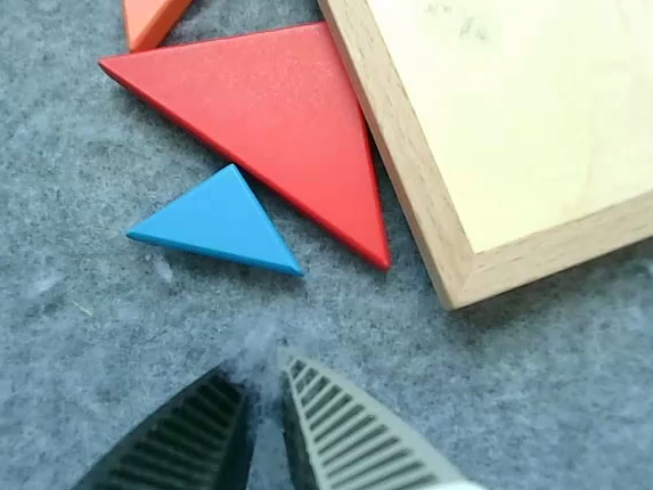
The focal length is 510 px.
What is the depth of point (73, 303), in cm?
14.3
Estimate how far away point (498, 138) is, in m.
0.134
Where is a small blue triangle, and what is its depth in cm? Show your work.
Position in the image: (221, 223)
Opposite edges: (214, 256), (234, 165)
Apparent size = sqrt((234 - 214)**2 + (256 - 165)**2) = 93 px
True size ~ 2.4 cm
Distance from the camera = focal length * true size / apparent size = 510 * 2.4 / 93 = 13.2 cm
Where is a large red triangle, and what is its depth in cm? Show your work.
Position in the image: (279, 114)
Opposite edges: (242, 166), (332, 39)
Apparent size = sqrt((332 - 242)**2 + (166 - 39)**2) = 156 px
True size ~ 4.1 cm
Distance from the camera = focal length * true size / apparent size = 510 * 4.1 / 156 = 13.4 cm
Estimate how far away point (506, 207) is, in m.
0.132
